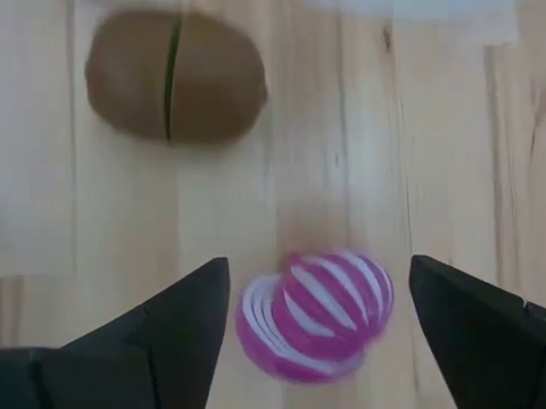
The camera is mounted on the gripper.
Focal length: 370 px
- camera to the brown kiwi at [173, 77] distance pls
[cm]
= 12.6
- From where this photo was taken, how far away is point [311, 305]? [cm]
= 13.7
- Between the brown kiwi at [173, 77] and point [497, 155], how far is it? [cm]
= 16.2
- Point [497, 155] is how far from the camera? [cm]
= 18.6
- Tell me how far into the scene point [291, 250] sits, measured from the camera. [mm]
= 174
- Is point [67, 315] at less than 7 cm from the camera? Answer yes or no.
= No
